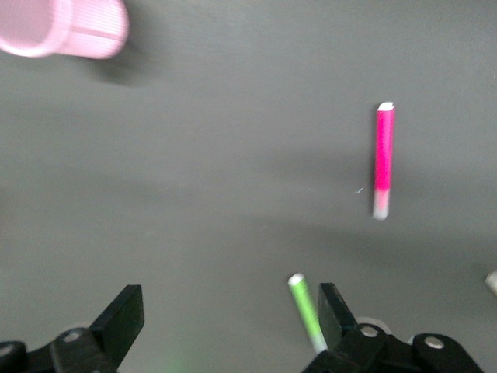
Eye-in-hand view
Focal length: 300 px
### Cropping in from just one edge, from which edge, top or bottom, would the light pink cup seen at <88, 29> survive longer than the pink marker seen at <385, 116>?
Bottom.

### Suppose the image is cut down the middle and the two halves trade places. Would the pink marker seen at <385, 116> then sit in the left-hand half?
Yes.

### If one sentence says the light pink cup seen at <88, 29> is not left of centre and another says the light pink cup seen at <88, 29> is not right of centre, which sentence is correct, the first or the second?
The second.

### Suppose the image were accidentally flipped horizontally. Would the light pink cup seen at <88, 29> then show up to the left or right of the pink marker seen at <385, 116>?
Right.

